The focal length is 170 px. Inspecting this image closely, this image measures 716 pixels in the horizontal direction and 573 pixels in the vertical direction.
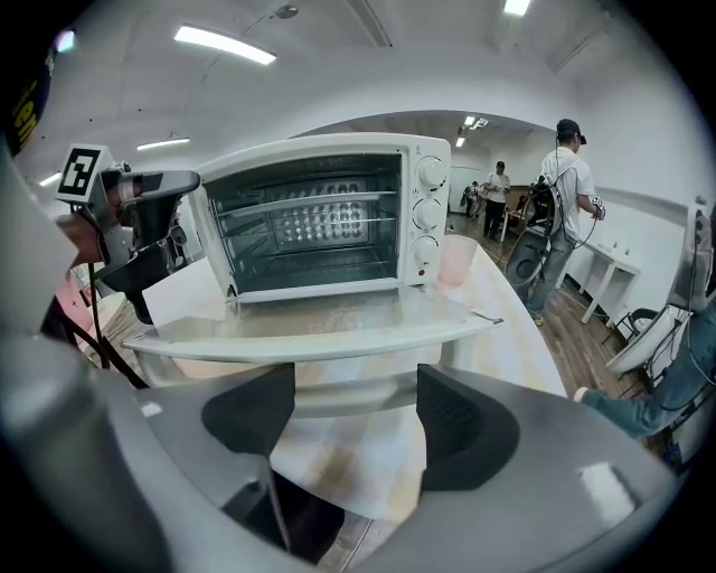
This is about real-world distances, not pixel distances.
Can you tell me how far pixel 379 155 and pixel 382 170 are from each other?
2.46 inches

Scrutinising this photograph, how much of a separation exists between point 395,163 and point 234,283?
36.3cm

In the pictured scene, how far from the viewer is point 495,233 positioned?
138.86 inches

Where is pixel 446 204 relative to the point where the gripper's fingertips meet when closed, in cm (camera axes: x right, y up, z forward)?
(15.6, 18.5, 13.9)

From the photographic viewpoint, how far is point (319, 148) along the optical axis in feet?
0.629

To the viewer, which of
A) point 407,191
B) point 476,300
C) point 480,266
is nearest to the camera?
point 407,191

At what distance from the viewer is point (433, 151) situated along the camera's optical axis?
0.202 meters

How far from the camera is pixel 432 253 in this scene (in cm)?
28.2

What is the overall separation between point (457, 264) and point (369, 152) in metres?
0.277

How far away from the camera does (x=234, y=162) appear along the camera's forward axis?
18.2 cm

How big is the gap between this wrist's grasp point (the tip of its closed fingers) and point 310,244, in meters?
0.440

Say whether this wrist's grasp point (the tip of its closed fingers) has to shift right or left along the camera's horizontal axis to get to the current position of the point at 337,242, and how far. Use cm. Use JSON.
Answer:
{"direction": "left", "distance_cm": 5.4}

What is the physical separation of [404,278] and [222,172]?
1.169 ft

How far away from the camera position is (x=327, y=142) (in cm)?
18.8

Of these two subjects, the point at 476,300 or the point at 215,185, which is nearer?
the point at 215,185

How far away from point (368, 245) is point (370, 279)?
0.646 feet

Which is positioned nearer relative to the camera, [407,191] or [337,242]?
[407,191]

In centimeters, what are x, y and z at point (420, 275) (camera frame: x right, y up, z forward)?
(12.0, 1.5, 31.1)

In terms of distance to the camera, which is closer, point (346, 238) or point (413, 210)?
point (413, 210)

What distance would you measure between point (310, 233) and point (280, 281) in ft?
0.656

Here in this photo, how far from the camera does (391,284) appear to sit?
317 mm

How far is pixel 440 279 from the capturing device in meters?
0.369

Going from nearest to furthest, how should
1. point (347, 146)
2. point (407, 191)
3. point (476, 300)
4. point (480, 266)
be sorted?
point (347, 146)
point (407, 191)
point (476, 300)
point (480, 266)

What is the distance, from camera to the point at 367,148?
19.9 centimetres

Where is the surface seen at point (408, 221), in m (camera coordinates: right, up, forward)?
(0.083, 0.101, 0.255)

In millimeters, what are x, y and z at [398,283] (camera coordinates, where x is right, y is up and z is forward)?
(80, 0, 318)
